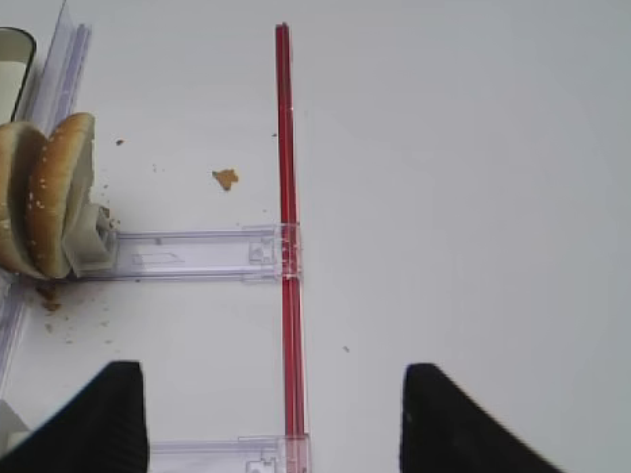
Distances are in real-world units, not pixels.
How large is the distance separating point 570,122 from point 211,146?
0.255m

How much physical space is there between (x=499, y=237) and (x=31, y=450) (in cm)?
37.0

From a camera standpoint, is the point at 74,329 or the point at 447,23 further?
the point at 447,23

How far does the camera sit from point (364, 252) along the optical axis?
0.411 meters

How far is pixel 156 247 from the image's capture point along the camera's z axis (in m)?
0.408

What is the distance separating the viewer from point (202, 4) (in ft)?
1.831

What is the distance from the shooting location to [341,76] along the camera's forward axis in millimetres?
508

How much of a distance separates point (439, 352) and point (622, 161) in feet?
0.653

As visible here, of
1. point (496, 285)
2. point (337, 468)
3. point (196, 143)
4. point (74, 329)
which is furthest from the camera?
point (196, 143)

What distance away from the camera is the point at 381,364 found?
36.7 centimetres

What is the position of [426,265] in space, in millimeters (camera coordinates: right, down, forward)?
(67, 18, 407)

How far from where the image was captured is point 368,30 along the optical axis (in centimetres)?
54.0

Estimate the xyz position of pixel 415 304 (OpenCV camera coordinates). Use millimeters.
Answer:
(58, 40, 390)

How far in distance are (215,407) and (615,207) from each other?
0.282 m

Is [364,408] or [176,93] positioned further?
[176,93]

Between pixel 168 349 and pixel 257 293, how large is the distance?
0.061m

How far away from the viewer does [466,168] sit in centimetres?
45.4

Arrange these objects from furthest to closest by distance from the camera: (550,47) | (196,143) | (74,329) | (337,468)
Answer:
(550,47) → (196,143) → (74,329) → (337,468)

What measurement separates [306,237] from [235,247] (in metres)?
0.045

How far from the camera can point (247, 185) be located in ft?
1.446

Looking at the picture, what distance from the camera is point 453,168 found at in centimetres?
45.4

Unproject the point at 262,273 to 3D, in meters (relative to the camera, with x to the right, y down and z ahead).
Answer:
(-0.032, 0.023, 0.399)
